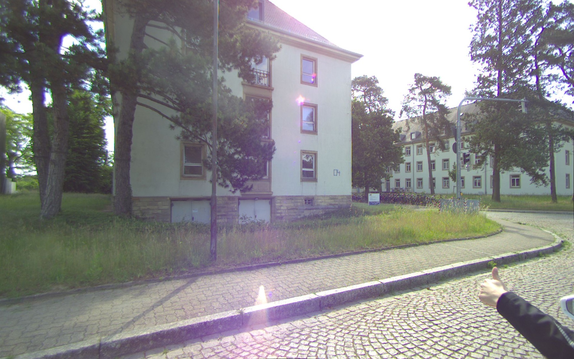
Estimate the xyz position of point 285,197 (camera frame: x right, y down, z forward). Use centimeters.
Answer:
(-25, 110, 2106)

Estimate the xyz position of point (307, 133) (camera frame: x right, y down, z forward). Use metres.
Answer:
(1.39, -3.49, 22.04)

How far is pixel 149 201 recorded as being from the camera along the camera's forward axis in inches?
654

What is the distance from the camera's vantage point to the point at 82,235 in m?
6.92

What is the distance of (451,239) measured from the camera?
8202 millimetres

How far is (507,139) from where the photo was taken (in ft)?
86.1

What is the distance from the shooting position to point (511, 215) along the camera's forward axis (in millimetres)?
17532

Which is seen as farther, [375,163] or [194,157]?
[375,163]

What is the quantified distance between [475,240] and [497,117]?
22528 mm

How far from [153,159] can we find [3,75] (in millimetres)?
10183

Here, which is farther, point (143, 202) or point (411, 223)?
point (143, 202)

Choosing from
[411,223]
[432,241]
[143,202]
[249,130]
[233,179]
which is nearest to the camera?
[432,241]

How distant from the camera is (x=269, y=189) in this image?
2033cm

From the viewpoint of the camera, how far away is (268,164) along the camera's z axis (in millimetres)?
20368

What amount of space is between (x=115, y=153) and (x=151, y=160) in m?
4.28

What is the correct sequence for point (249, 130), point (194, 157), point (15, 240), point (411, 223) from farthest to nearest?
point (194, 157) > point (249, 130) > point (411, 223) > point (15, 240)

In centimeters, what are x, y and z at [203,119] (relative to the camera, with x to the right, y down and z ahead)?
(-238, -164, 816)

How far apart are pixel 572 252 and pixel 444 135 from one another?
4579 cm

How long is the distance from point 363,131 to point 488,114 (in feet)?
41.2

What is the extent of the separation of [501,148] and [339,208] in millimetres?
15341

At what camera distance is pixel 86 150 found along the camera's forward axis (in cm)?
4273

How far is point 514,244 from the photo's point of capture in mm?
7840

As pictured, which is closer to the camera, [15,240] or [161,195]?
[15,240]
